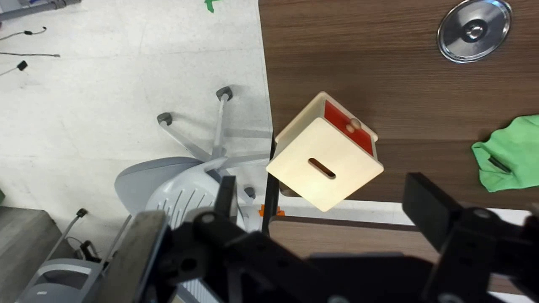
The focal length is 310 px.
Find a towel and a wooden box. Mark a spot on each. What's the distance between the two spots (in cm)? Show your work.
Towel: at (516, 153), depth ≈ 57.0 cm
Wooden box: at (324, 162), depth ≈ 56.3 cm
Gap in the image plane ≈ 35.4 cm
Depth gap = 57.0 - 56.3 = 0.7 cm
Distance = √(gap in the image plane² + depth gap²) = √(35.4² + 0.7²) = 35.4 cm
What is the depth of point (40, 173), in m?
2.26
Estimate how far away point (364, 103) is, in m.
0.60
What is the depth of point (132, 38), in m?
1.47
